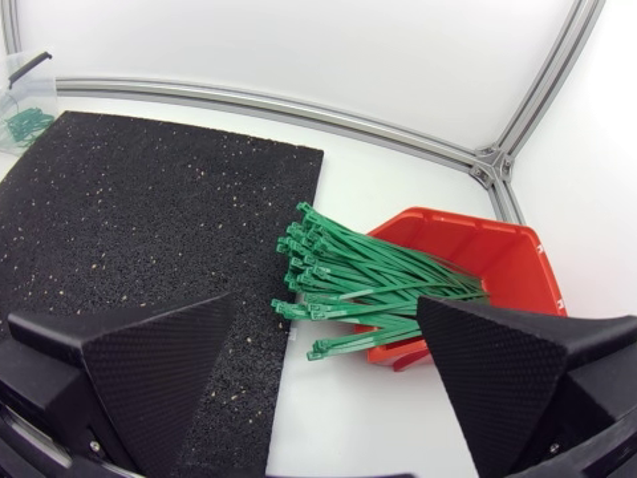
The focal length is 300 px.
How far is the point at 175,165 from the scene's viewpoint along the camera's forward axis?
1.373 ft

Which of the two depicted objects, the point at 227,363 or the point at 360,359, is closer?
the point at 227,363

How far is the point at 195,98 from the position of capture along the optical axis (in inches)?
20.96

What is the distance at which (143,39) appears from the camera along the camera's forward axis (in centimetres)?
45.4

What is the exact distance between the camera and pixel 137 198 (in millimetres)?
370

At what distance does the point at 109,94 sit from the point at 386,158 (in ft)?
2.107

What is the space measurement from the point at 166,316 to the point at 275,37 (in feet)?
1.812

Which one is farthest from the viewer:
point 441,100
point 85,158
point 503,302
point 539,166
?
point 441,100

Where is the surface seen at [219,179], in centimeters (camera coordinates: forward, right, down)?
(41.9, -14.5, -8.5)

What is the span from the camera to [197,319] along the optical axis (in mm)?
78

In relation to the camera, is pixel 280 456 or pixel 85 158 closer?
pixel 280 456

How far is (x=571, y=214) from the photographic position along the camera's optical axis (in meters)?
0.354

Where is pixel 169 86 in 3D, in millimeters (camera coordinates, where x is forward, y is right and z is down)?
(513, -313, -309)

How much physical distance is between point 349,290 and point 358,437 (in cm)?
16.2

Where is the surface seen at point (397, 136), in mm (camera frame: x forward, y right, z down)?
(549, 153, -199)

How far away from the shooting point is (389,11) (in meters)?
0.392

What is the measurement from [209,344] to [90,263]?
33.0 centimetres

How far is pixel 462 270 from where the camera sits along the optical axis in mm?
373

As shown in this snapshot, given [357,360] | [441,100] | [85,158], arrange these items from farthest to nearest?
[441,100] → [85,158] → [357,360]

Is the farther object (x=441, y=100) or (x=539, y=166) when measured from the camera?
(x=441, y=100)

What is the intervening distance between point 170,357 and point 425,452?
1.073ft

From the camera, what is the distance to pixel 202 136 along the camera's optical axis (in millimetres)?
469

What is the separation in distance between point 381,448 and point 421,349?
0.133m
